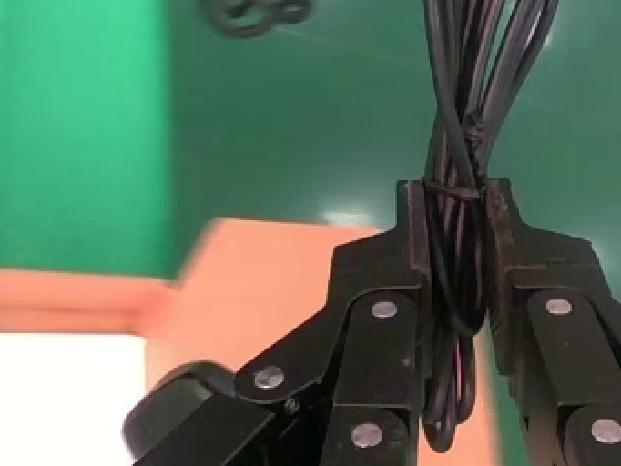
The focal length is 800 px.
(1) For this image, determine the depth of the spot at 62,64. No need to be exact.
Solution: 22 inches
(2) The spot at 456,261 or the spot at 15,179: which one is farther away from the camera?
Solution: the spot at 15,179
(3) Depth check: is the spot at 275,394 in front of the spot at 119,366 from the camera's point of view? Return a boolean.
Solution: true
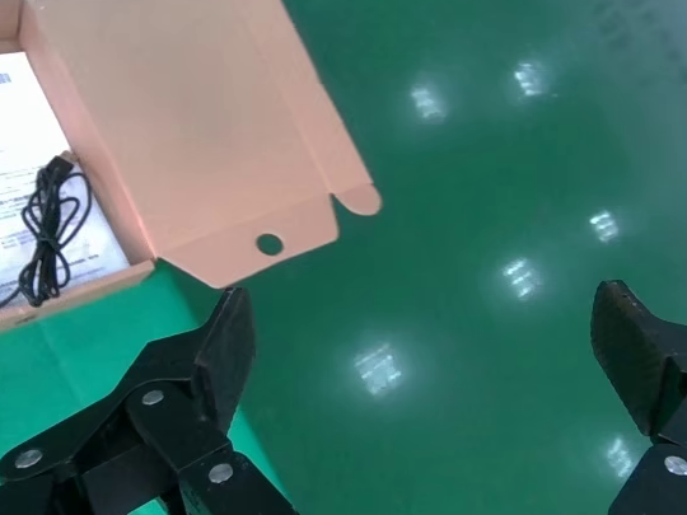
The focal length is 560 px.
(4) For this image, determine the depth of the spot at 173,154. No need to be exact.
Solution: 20 inches
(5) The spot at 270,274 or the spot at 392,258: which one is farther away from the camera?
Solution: the spot at 392,258
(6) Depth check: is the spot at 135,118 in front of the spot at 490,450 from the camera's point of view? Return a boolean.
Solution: true
